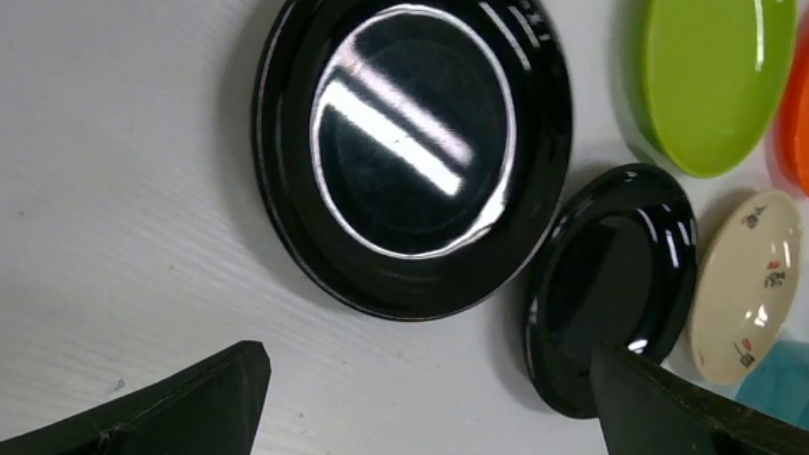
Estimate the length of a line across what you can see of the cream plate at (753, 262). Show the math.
Physical span ≈ 15.0 cm
Edge pixels: (719, 383), (774, 191)
Span in the image = √((774 - 719)² + (383 - 191)²) = 200 px
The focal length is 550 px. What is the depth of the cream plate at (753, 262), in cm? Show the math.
Depth = focal length · physical span / span in the image = 550 · 15.0 / 200 = 41.2 cm
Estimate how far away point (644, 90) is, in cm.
28.6
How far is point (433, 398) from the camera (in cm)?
27.5
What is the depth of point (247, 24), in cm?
18.3
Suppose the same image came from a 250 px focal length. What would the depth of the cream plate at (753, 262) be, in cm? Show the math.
Depth = focal length · physical span / span in the image = 250 · 15.0 / 200 = 18.8 cm
